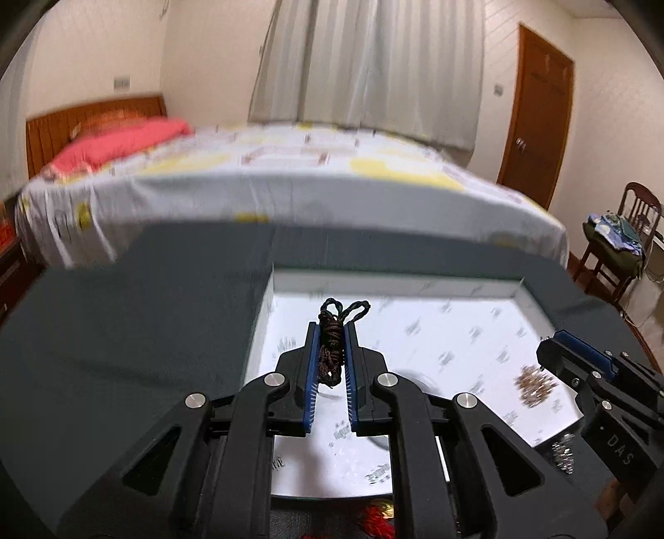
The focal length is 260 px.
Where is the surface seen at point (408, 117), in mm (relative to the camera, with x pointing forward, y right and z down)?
(1496, 524, -1045)

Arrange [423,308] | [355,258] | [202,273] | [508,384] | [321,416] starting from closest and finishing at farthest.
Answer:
[321,416] → [508,384] → [423,308] → [202,273] → [355,258]

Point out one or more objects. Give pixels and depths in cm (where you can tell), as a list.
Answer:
- chair (624, 262)
- dark grey table (125, 332): 19.3 cm
- dark braided cord (332, 332)
- white-lined tray (461, 290): 28.1 cm

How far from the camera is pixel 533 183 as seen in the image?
5.766 ft

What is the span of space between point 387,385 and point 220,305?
22.4 cm

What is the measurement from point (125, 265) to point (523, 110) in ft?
8.467

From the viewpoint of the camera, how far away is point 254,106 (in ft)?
4.915

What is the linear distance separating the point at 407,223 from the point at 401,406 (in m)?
0.456

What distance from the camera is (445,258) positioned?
402 mm

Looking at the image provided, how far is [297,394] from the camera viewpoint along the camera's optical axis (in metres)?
0.072

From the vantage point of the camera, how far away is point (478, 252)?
439 mm

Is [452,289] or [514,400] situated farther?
[452,289]

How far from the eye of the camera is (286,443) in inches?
5.66

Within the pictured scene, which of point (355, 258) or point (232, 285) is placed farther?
point (355, 258)

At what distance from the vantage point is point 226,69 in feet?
4.421

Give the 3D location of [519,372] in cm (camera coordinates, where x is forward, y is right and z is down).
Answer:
(19.7, 19.4, 10.8)

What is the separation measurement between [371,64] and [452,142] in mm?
821

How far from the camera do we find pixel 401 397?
65 mm
